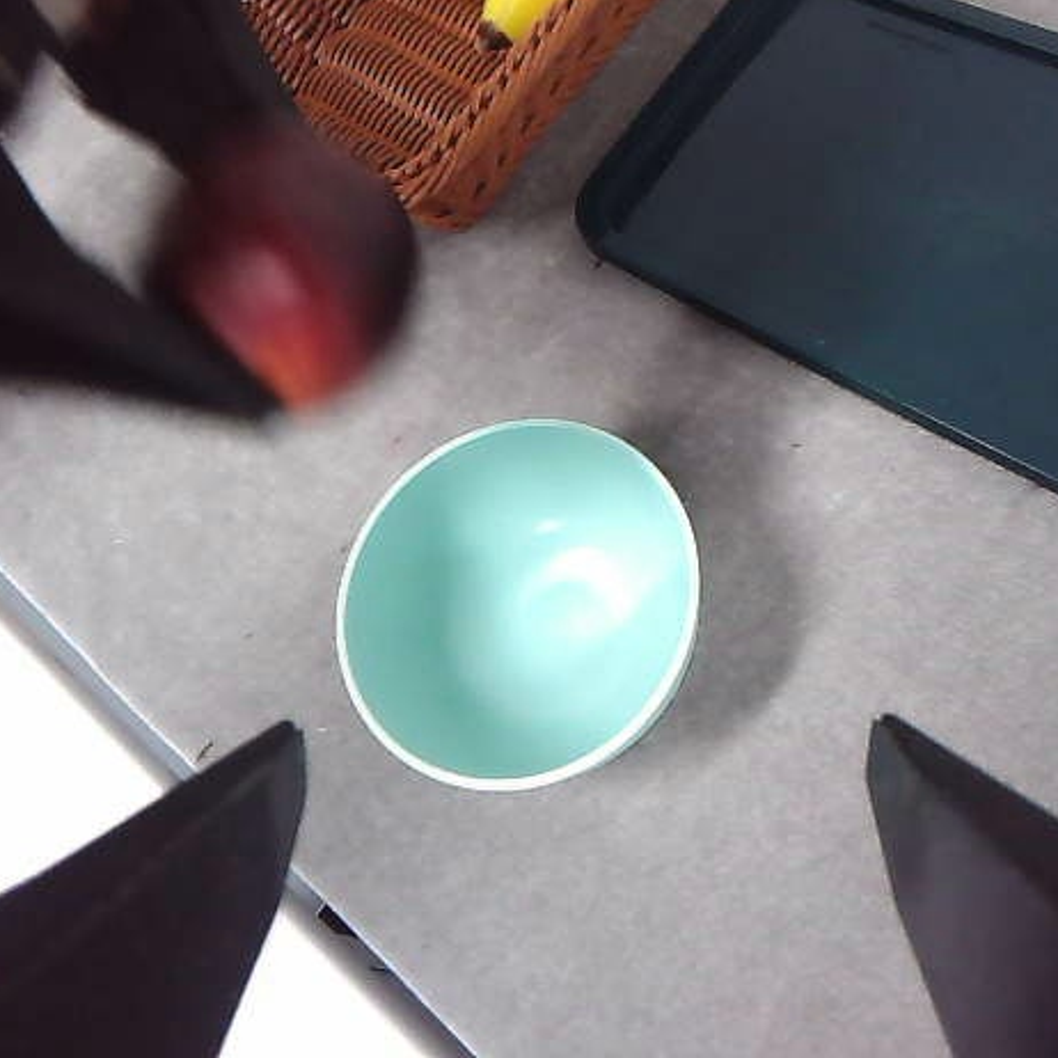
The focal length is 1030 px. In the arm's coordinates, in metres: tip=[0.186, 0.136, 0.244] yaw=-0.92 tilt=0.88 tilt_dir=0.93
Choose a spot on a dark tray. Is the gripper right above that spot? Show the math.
Dark tray: pixel (1022, 232)
Where the gripper would land: (818, 917)
Offset right in the image ≈ 0.094 m
Offset up in the image ≈ 0.228 m
Image right, in the arm's axes = (cos(yaw), sin(yaw)) = (cos(-0.92), sin(-0.92)) = (0.606, -0.796)
Image up, in the arm's axes = (-sin(yaw), cos(yaw)) = (0.796, 0.606)
Move = offset right × image right + offset up × image up = 0.094 × (0.606, -0.796) + 0.228 × (0.796, 0.606) = (0.238, 0.063) m
Target = tip + move = (0.186, 0.136) + (0.238, 0.063) = (0.424, 0.199) m
Distance to move = √(0.238² + 0.063²) = 0.246 m
Lined up (within 0.02 m)? 0.246 ≥ 0.02, so no
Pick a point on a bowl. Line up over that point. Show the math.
Bowl: pixel (518, 594)
Where the gripper would land: (818, 917)
Offset right in the image ≈ -0.097 m
Offset up in the image ≈ 0.110 m
Image right, in the arm's axes = (cos(yaw), sin(yaw)) = (cos(-0.92), sin(-0.92)) = (0.606, -0.796)
Image up, in the arm's axes = (-sin(yaw), cos(yaw)) = (0.796, 0.606)
Move = offset right × image right + offset up × image up = -0.097 × (0.606, -0.796) + 0.110 × (0.796, 0.606) = (0.029, 0.144) m
Target = tip + move = (0.186, 0.136) + (0.029, 0.144) = (0.215, 0.280) m
Distance to move = √(0.029² + 0.144²) = 0.147 m
Lined up already (within 0.02 m)? 0.147 ≥ 0.02, so no
